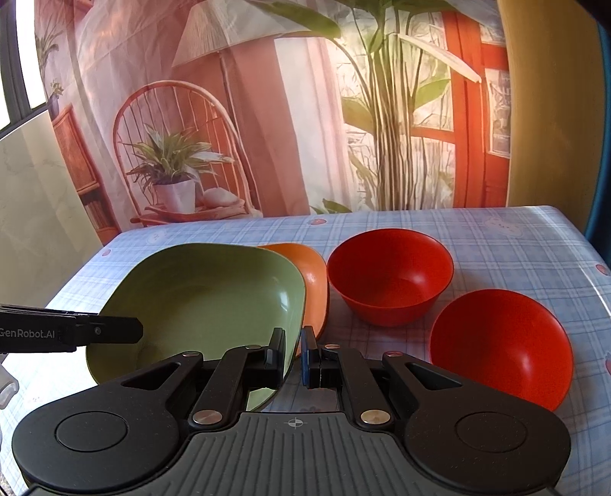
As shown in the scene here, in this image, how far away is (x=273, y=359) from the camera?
0.318 feet

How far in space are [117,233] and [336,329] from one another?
0.93 meters

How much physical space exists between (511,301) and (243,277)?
217 millimetres

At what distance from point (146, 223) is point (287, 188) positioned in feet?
1.63

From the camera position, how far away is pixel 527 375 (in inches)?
6.41

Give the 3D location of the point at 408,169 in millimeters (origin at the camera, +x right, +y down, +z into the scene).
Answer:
(200, -172, 463)

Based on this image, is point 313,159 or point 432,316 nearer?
point 432,316

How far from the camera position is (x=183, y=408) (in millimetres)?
66

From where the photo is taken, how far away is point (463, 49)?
0.29 meters

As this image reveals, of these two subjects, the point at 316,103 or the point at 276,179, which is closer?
the point at 316,103

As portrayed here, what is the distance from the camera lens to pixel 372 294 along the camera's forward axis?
0.29 m

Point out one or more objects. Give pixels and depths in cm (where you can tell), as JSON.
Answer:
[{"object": "green plate", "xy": [199, 301], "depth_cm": 20.1}, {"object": "orange plate", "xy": [311, 275]}]

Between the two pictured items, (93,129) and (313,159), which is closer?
(313,159)

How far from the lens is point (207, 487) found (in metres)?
0.04

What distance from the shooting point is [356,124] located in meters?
0.45

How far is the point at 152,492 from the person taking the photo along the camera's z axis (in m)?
0.03

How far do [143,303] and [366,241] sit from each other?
0.23 m

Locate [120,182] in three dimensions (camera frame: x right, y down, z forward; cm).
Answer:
(-53.1, -25.4, 72.3)
